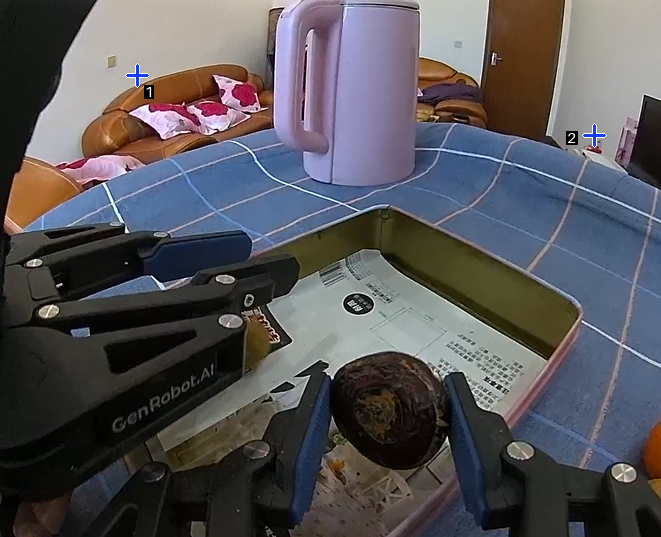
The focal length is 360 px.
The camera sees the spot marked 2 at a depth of 88.3 inches.
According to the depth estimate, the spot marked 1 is 89.2 inches from the camera.
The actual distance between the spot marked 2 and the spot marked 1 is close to 148.8 inches.
